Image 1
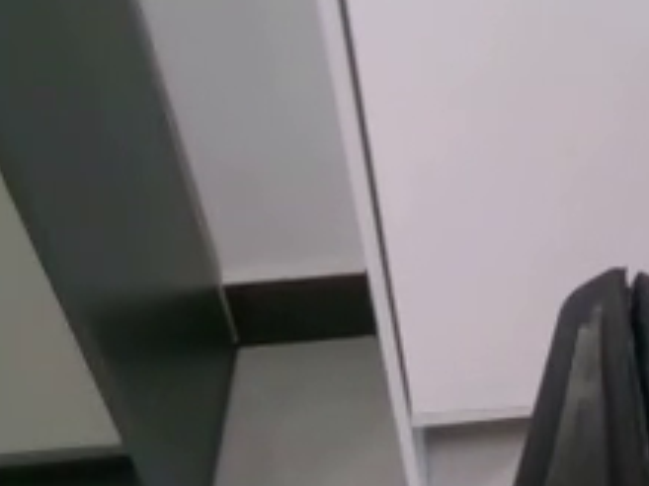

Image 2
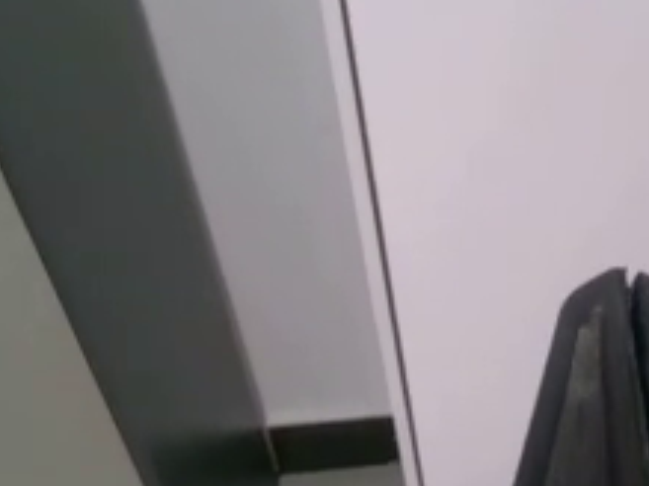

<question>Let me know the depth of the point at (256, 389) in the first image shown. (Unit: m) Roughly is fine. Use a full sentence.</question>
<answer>The camera sees the point at (256, 389) in the first image shown at a depth of 0.96 m.</answer>
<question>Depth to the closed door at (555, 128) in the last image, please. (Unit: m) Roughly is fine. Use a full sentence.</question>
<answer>In camera coordinates, the closed door at (555, 128) in the last image has a depth of 0.56 m.</answer>
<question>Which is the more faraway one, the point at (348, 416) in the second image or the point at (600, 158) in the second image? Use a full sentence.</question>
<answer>Between the point at (348, 416) in the second image and the point at (600, 158) in the second image, the greater distance from the camera belongs to the point at (348, 416) in the second image.</answer>
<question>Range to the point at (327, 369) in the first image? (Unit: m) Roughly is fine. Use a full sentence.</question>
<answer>In camera coordinates, the point at (327, 369) in the first image has a depth of 0.96 m.</answer>
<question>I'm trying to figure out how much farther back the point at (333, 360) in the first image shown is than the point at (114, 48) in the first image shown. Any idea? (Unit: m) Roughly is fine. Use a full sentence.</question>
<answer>From the camera, the point at (333, 360) in the first image shown is more distant than the point at (114, 48) in the first image shown by 0.19 m.</answer>
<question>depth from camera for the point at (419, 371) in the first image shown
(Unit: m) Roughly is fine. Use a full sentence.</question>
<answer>In camera coordinates, the point at (419, 371) in the first image shown has a depth of 0.68 m.</answer>
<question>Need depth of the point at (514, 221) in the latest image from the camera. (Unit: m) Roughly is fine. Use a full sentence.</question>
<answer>The camera is separated from the point at (514, 221) in the latest image by 0.60 m.</answer>
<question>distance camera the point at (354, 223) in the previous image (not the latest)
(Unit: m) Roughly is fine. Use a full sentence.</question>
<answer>Along the camera's viewing axis, the point at (354, 223) in the previous image (not the latest) is 0.94 m out.</answer>
